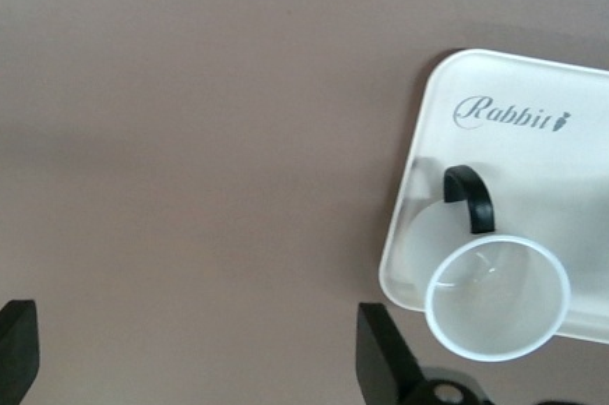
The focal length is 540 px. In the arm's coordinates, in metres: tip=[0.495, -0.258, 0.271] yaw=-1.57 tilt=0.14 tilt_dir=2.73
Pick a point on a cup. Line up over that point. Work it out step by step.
Cup: pixel (495, 289)
Going straight down, the gripper lands at: (237, 130)
Offset right in the image ≈ 0.207 m
Offset up in the image ≈ -0.129 m
Image right, in the arm's axes = (cos(yaw), sin(yaw)) = (cos(-1.57), sin(-1.57)) = (0.001, -1.000)
Image up, in the arm's axes = (-sin(yaw), cos(yaw)) = (1.000, 0.001)
Move = offset right × image right + offset up × image up = 0.207 × (0.001, -1.000) + (-0.129) × (1.000, 0.001) = (-0.129, -0.207) m
Target = tip + move = (0.495, -0.258) + (-0.129, -0.207) = (0.366, -0.465) m
Distance to move = √((-0.129)² + (-0.207)²) = 0.244 m
Lined up already (within 0.02 m)? 0.244 ≥ 0.02, so no
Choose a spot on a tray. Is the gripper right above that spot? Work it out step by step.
Tray: pixel (569, 143)
Going straight down, the gripper lands at: (237, 130)
Offset right in the image ≈ 0.261 m
Offset up in the image ≈ -0.012 m
Image right, in the arm's axes = (cos(yaw), sin(yaw)) = (cos(-1.57), sin(-1.57)) = (0.001, -1.000)
Image up, in the arm's axes = (-sin(yaw), cos(yaw)) = (1.000, 0.001)
Move = offset right × image right + offset up × image up = 0.261 × (0.001, -1.000) + (-0.012) × (1.000, 0.001) = (-0.012, -0.261) m
Target = tip + move = (0.495, -0.258) + (-0.012, -0.261) = (0.483, -0.519) m
Distance to move = √((-0.012)² + (-0.261)²) = 0.261 m
Lined up (within 0.02 m)? 0.261 ≥ 0.02, so no
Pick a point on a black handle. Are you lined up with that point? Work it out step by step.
Black handle: pixel (464, 185)
Going straight down, the gripper lands at: (237, 130)
Offset right in the image ≈ 0.159 m
Offset up in the image ≈ -0.026 m
Image right, in the arm's axes = (cos(yaw), sin(yaw)) = (cos(-1.57), sin(-1.57)) = (0.001, -1.000)
Image up, in the arm's axes = (-sin(yaw), cos(yaw)) = (1.000, 0.001)
Move = offset right × image right + offset up × image up = 0.159 × (0.001, -1.000) + (-0.026) × (1.000, 0.001) = (-0.026, -0.159) m
Target = tip + move = (0.495, -0.258) + (-0.026, -0.159) = (0.469, -0.417) m
Distance to move = √((-0.026)² + (-0.159)²) = 0.161 m
Lined up (within 0.02 m)? 0.161 ≥ 0.02, so no
